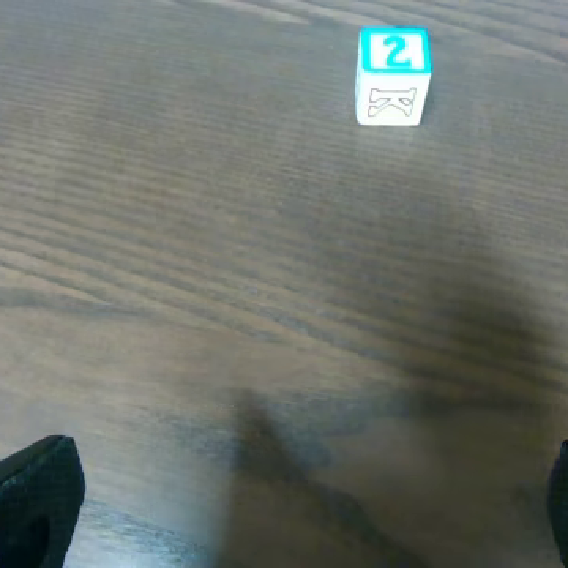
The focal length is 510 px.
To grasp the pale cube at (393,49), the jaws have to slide right.
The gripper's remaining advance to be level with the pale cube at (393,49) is 6.7in.
